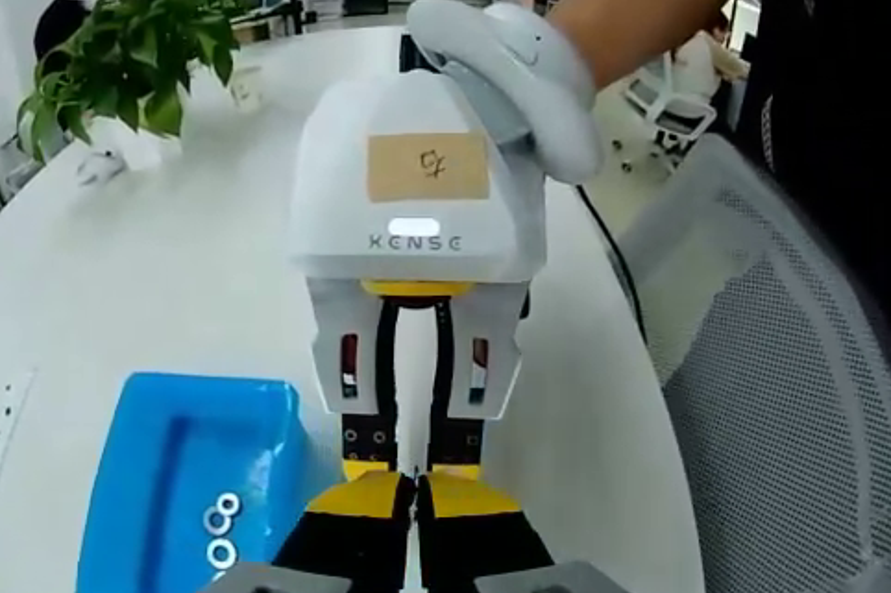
Which one's nearer, the tan label or the blue container?
Answer:
The tan label.
How long is the tan label in reality?
Answer:
About 2.5 cm.
how far apart the tan label at (426, 165) and the blue container at (191, 438)
Answer:
About 24.6 cm.
